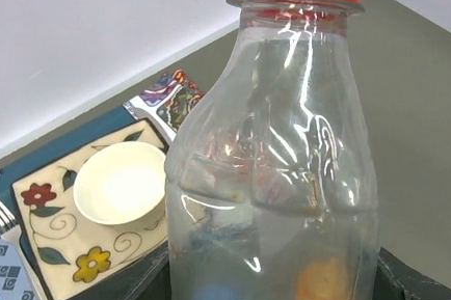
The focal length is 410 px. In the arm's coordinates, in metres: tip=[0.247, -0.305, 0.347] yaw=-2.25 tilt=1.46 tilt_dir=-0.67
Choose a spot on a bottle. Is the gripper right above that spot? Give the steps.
Bottle: pixel (271, 184)
Going straight down, the gripper lands at: (271, 242)
Error right in the picture ≈ 0.004 m
Error up in the picture ≈ -0.020 m (measured parallel to the ground, though from here the point appears above the landing spot)
Picture right, in the arm's axes = (cos(yaw), sin(yaw)) = (cos(-2.25), sin(-2.25)) = (-0.628, -0.778)
Picture up, in the arm's axes = (-sin(yaw), cos(yaw)) = (0.778, -0.628)
Move = error right × picture right + error up × picture up = 0.004 × (-0.628, -0.778) + (-0.020) × (0.778, -0.628) = (-0.018, 0.009) m
Goal = tip + move = (0.247, -0.305) + (-0.018, 0.009) = (0.229, -0.296) m
Length of the move = √((-0.018)² + 0.009²) = 0.02012 m
Lined up (within 0.02 m)? 0.02012 ≥ 0.02, so no
